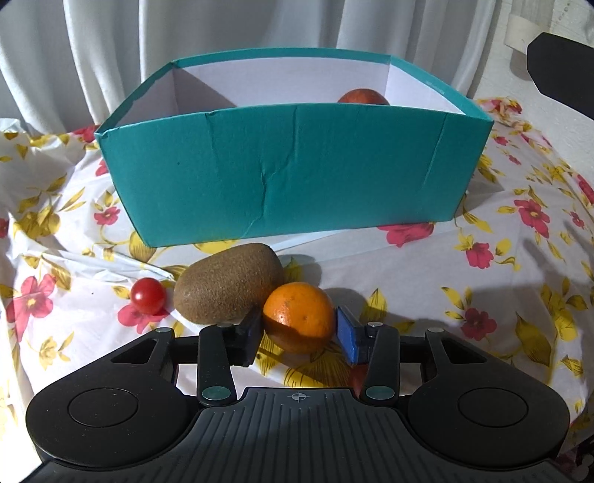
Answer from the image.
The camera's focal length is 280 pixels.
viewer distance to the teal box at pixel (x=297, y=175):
17.8 cm
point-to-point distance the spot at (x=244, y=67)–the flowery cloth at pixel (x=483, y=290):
34.8 cm
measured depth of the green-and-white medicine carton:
No green-and-white medicine carton in this image
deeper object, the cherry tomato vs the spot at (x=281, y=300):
The cherry tomato
